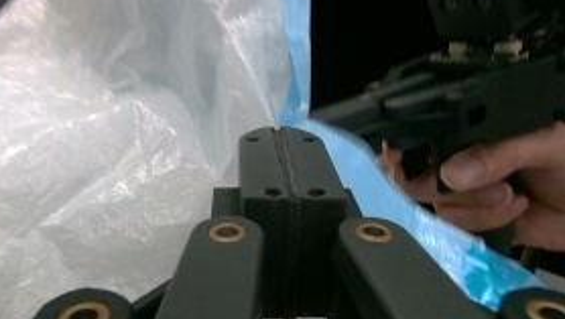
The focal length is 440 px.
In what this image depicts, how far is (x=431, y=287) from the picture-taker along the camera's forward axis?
65 millimetres

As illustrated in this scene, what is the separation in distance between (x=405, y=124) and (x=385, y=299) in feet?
0.442

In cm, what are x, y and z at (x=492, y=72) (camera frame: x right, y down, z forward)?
(8.5, -3.6, 18.8)

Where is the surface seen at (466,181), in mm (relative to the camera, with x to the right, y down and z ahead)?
(79, 10, 196)

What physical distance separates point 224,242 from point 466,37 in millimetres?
190

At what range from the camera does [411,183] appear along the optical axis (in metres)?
0.235

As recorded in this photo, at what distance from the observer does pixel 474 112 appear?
0.189m

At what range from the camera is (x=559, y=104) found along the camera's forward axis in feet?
0.650

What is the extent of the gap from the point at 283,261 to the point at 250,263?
0.022 metres

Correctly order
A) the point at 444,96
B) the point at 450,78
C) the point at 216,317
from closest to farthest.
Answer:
the point at 216,317 < the point at 444,96 < the point at 450,78

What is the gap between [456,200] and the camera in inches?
9.03

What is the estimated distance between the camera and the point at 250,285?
0.064m

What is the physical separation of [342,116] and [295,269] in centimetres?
10.4

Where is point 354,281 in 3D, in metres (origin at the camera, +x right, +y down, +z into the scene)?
(0.012, 0.020, 0.072)

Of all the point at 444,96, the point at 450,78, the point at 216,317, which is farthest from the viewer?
the point at 450,78

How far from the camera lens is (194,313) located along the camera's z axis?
57 mm

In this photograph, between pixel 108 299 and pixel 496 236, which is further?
pixel 496 236

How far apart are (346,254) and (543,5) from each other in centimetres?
17.3

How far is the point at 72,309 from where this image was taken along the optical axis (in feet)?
0.189

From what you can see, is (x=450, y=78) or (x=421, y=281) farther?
(x=450, y=78)

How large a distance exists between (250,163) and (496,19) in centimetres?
15.4

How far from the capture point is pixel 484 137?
0.625 ft

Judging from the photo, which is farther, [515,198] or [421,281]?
[515,198]
